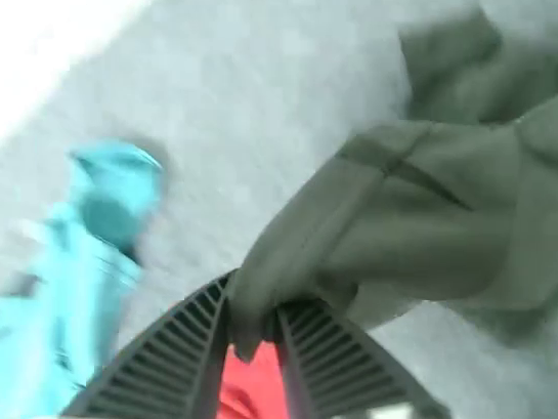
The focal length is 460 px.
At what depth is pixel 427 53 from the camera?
0.314m

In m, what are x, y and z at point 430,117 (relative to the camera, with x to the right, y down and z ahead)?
(0.096, -0.058, 0.292)

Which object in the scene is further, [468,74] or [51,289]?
[51,289]

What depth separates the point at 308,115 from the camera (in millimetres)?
339

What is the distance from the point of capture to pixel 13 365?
0.352 metres

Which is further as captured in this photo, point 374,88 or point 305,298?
point 374,88

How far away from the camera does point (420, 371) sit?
0.295 m

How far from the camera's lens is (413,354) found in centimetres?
29.7

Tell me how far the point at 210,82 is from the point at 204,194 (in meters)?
0.090

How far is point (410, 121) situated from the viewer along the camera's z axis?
0.313 meters

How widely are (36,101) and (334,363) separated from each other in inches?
16.80

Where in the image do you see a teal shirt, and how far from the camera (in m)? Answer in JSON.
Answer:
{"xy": [99, 222], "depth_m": 0.343}

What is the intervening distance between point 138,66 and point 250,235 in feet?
0.591

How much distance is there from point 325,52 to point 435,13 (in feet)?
0.260

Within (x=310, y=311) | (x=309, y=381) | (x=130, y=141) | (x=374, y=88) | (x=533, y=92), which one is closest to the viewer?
(x=309, y=381)

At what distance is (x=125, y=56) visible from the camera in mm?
401

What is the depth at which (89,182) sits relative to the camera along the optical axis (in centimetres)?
35.2

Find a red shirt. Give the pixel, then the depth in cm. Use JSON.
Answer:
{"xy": [247, 407], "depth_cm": 30.4}

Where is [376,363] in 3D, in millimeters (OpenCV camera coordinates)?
(19, 31, 93)
